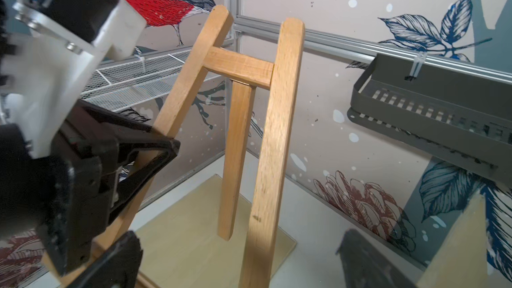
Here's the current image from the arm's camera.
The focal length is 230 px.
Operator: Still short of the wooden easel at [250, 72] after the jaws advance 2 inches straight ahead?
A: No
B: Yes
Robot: B
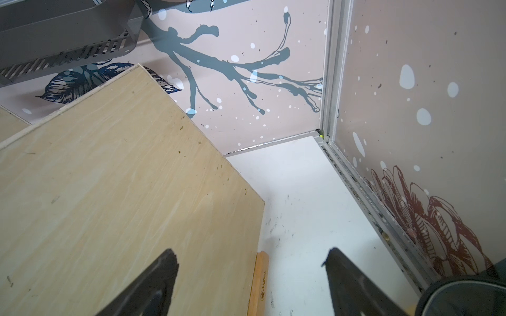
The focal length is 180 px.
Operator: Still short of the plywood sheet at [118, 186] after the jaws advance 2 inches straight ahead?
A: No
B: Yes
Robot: B
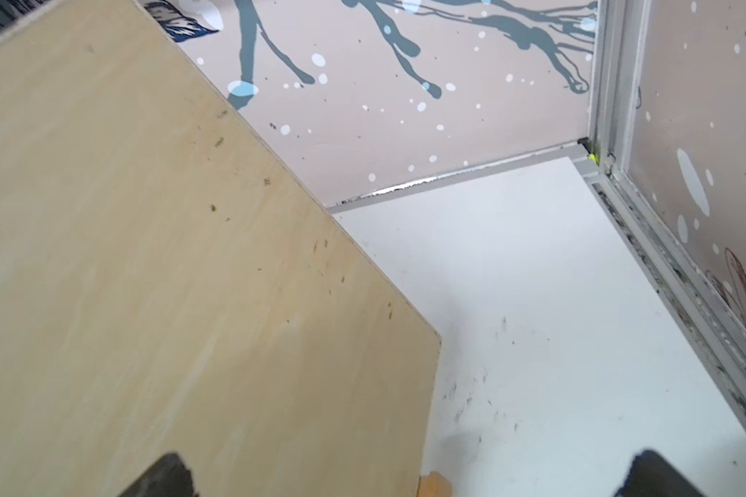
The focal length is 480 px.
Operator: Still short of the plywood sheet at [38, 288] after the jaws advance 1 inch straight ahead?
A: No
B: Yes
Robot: B
